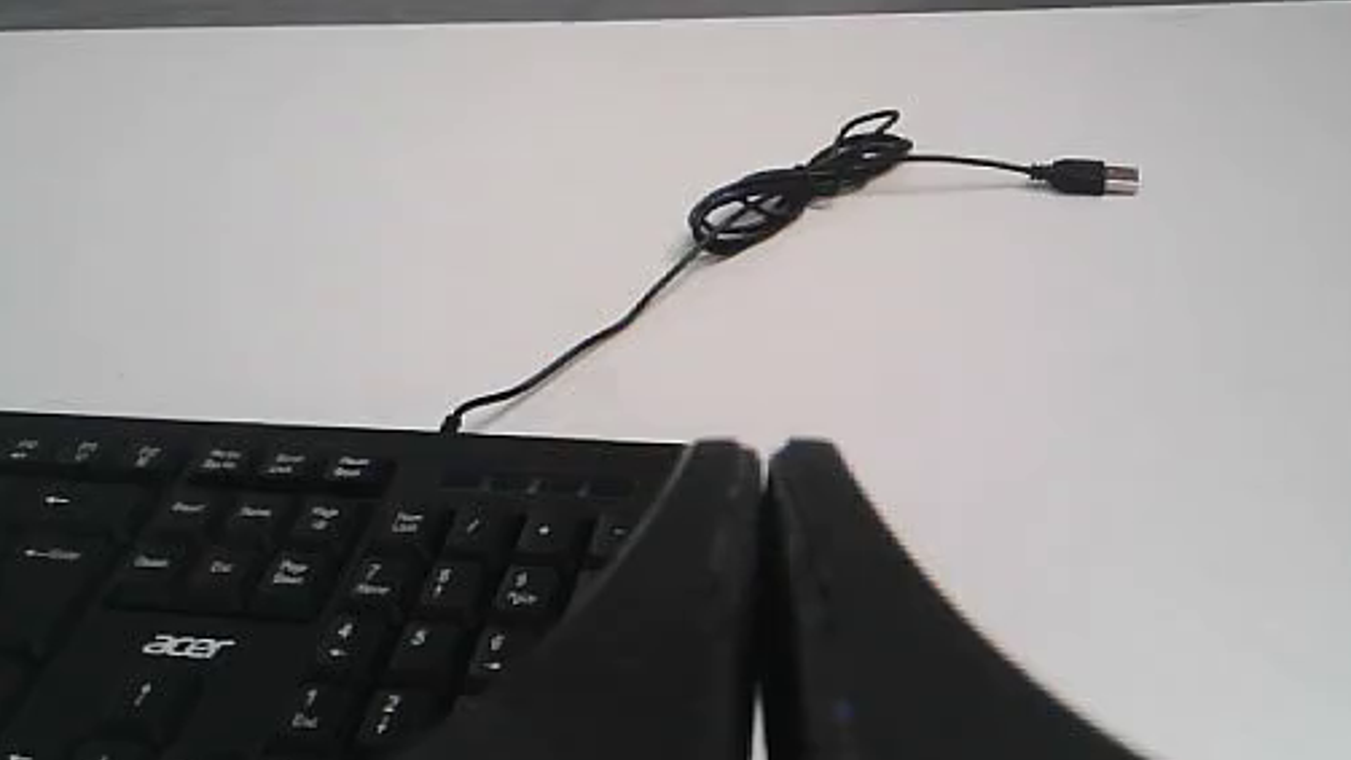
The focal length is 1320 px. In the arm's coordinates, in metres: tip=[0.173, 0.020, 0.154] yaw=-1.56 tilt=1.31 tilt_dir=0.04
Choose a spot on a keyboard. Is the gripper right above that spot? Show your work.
Keyboard: at (181, 653)
Spot straight below the gripper: below the picture
Error right in the picture ≈ -0.149 m
Error up in the picture ≈ 0.128 m
Picture right, in the arm's axes = (cos(yaw), sin(yaw)) = (cos(-1.56), sin(-1.56)) = (0.011, -1.000)
Picture up, in the arm's axes = (-sin(yaw), cos(yaw)) = (1.000, 0.011)
Move = error right · picture right + error up · picture up = -0.149 · (0.011, -1.000) + 0.128 · (1.000, 0.011) = (0.126, 0.150) m
Target = tip + move = (0.173, 0.020) + (0.126, 0.150) = (0.299, 0.170) m
Distance to move = √(0.126² + 0.150²) = 0.196 m
Lined up (within 0.02 m)? 0.196 ≥ 0.02, so no
